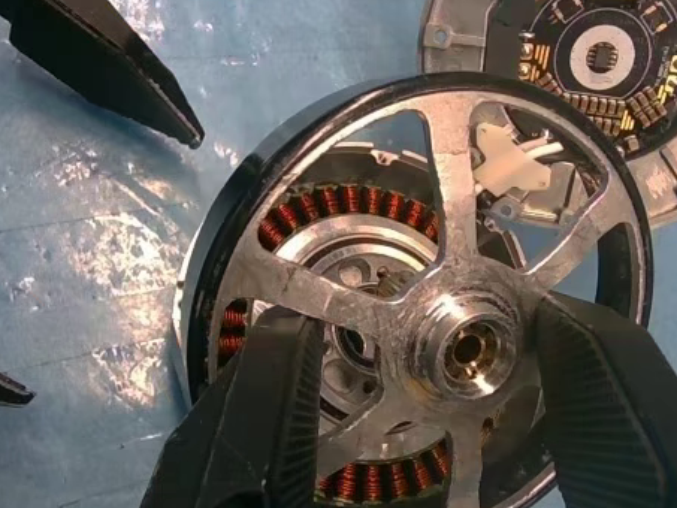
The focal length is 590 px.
Q: I want to know how far the spoked wheel at (441, 320) is from the camera. No need to be exact. Use a full sentence.
A: Measured from the camera, the spoked wheel at (441, 320) is 0.09 metres away.
Q: Roughly how far is the spoked wheel at (441, 320) from pixel (5, 290) in the actual scene? No need to be exact. Use a full sentence.
A: The direct distance between the spoked wheel at (441, 320) and pixel (5, 290) works out to 0.11 metres.
Q: How long would a straight line from pixel (281, 151) to pixel (649, 274) be? No need to be exact. Use a full sentence.
A: The segment joining pixel (281, 151) and pixel (649, 274) has a length of 0.07 metres.
